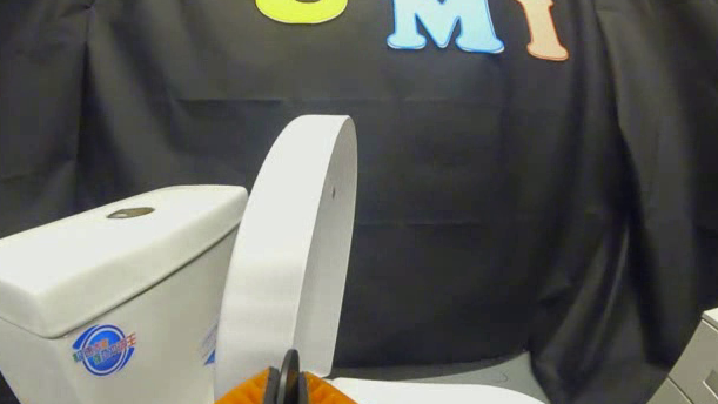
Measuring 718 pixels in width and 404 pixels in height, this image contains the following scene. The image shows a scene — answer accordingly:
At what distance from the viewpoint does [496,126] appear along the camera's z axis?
3.816ft

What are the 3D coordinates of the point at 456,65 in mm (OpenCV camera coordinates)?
(323, -494, 1131)

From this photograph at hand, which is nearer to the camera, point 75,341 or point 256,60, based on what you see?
point 75,341

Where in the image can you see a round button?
[128,214]

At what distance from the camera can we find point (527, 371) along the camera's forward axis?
3.809 feet

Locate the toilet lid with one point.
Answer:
(289, 249)

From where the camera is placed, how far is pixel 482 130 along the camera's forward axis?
3.790 ft

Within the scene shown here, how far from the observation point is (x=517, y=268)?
1.227 meters

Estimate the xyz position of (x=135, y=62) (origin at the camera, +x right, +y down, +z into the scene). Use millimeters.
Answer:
(-625, -478, 914)

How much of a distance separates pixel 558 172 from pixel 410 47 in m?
0.679

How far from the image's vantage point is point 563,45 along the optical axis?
1.173m

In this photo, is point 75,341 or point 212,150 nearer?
point 75,341

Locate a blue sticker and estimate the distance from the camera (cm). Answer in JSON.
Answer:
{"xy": [103, 350], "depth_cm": 18.6}

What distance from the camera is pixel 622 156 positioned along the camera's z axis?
1.059m

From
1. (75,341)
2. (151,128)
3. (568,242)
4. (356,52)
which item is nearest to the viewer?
(75,341)

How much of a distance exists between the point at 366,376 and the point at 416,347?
19.9 centimetres

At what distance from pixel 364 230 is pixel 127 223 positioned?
86.6 cm

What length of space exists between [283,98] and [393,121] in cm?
32.6

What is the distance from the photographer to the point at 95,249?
8.06 inches

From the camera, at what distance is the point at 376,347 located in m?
1.163
